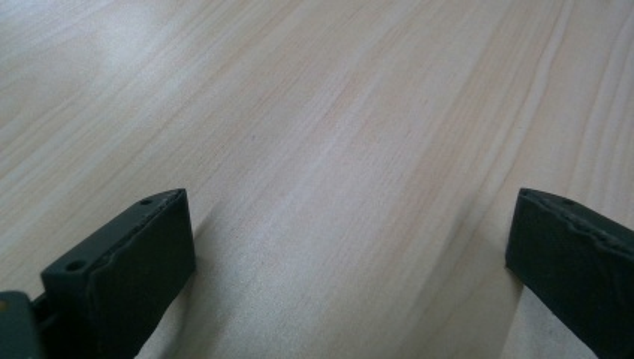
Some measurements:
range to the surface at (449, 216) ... 4.1 inches
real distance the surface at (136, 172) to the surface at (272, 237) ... 2.1 inches
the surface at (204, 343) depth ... 3.5 inches
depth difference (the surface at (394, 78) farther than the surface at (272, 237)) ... 1.1 inches
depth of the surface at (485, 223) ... 4.1 inches
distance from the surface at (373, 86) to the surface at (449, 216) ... 2.3 inches
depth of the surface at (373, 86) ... 5.0 inches
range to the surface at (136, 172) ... 4.4 inches
